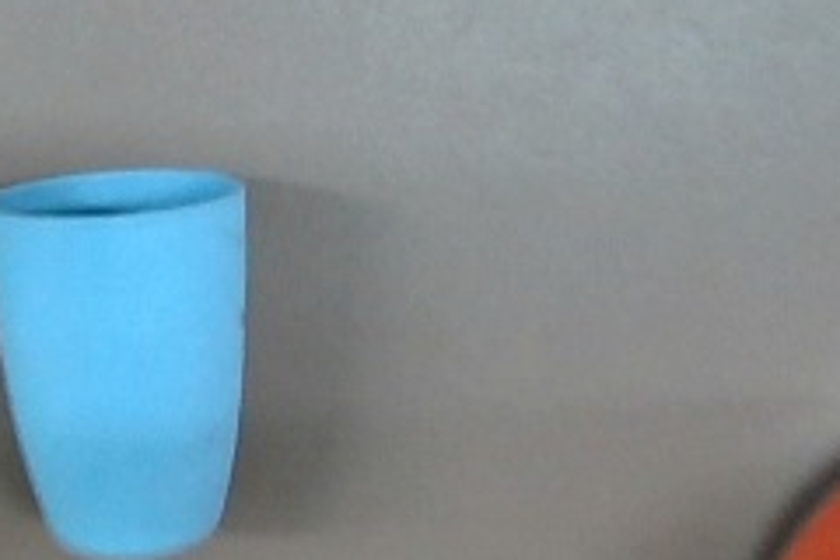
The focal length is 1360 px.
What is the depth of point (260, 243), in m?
0.426
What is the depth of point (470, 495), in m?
0.437
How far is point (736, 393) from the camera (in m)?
0.427
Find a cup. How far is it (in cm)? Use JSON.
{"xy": [117, 267], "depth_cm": 36.7}
